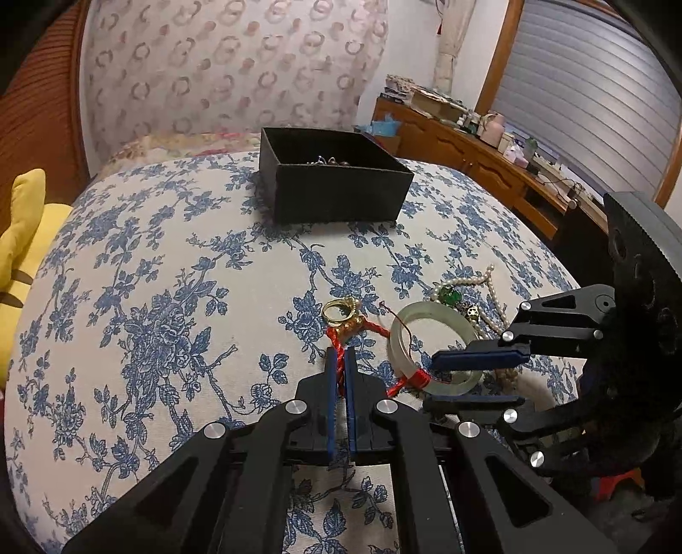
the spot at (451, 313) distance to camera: 0.185 m
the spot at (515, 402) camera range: 0.101 m
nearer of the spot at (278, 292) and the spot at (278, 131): The spot at (278, 292)
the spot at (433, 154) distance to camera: 1.532 m
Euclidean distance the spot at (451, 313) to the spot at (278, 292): 0.127 m
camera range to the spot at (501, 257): 0.275 m
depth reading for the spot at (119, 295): 0.137 m
